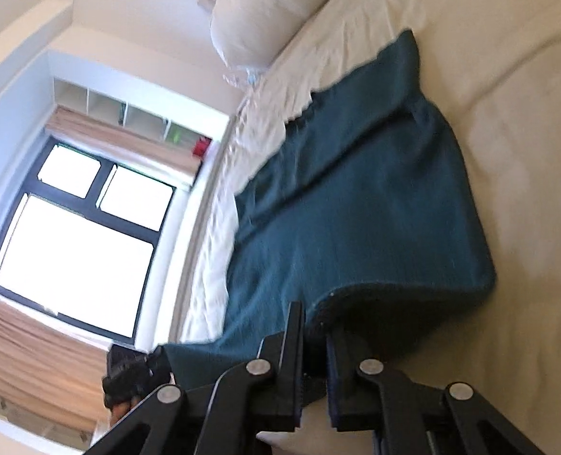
For this image, determine the depth of the white pillow at <262, 12>. A rough figure will do. Write numbers in words.
ninety-nine centimetres
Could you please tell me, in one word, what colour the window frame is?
Black
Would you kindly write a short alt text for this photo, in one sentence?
A robot gripper holds the edge of a dark blue cloth spread over a bed near a window.
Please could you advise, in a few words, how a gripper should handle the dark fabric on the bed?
Pinch an edge and lift gently.
